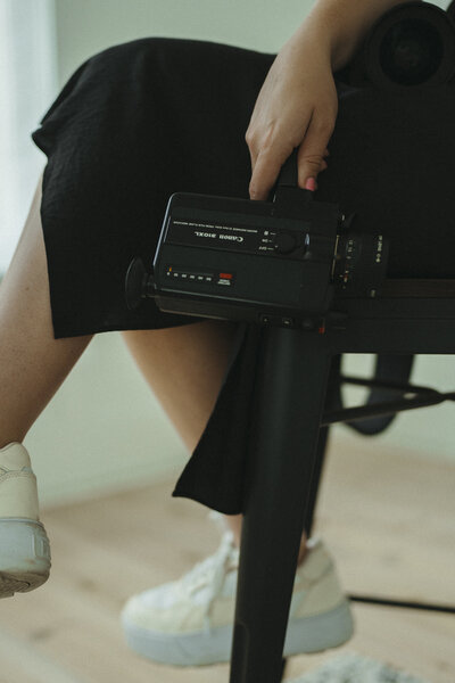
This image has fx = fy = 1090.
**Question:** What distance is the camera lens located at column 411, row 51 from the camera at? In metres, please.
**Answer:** 0.954 metres

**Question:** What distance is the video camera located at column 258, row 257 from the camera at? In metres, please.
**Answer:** 0.850 metres

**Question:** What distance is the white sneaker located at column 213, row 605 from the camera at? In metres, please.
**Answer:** 1.133 metres

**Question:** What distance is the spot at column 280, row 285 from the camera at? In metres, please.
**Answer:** 0.847 metres

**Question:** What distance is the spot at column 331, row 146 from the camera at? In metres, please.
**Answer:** 0.912 metres

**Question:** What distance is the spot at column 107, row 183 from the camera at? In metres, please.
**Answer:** 0.900 metres

